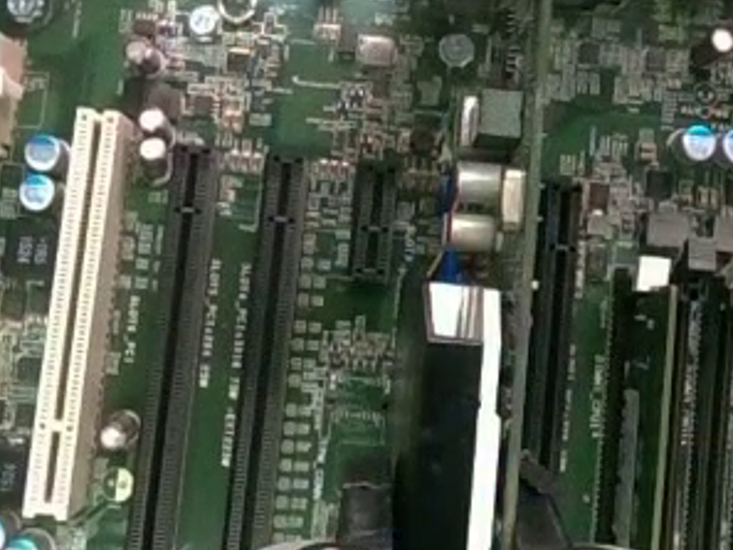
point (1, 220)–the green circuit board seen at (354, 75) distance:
0.086 meters
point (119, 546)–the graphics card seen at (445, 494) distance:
0.113 meters
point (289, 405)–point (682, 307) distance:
0.089 meters
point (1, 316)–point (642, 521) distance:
0.148 meters
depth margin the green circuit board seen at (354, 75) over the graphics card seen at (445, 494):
0.092 meters
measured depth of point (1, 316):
0.218 meters
